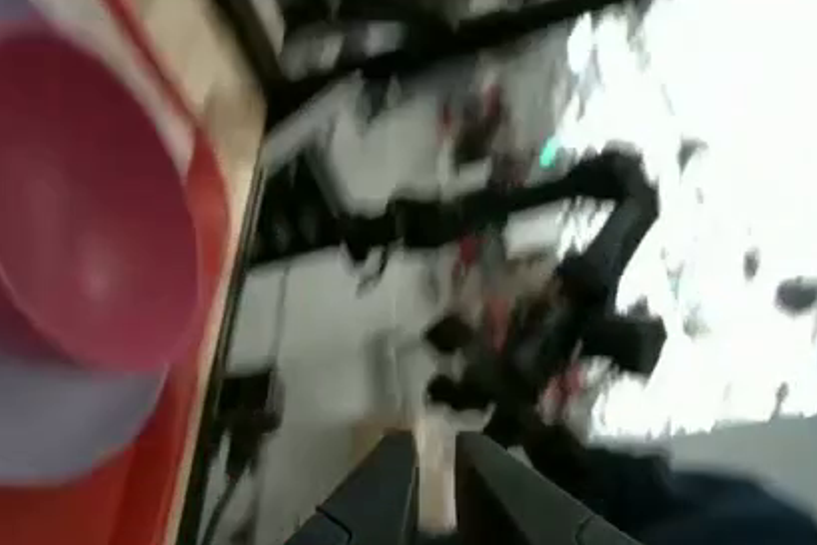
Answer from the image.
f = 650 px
Query: If you cut the photo in half but wanted to keep the part of the plate at pixel <0, 418>, which half would you keep, left or right?
Result: left
Query: Starting from the middle of the photo, should the arm slide right or left to touch the plate at pixel <0, 418>?
Result: left
